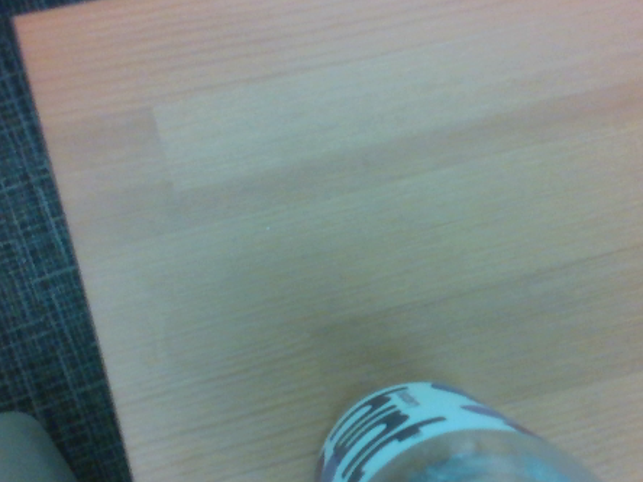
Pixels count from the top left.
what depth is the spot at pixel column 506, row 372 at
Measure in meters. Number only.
0.308
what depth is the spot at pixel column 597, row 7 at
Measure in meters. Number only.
0.317
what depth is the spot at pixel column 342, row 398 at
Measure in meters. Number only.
0.304
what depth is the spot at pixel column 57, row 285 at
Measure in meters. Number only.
0.780
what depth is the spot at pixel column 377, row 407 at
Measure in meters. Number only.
0.267
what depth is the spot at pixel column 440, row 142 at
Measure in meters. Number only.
0.312
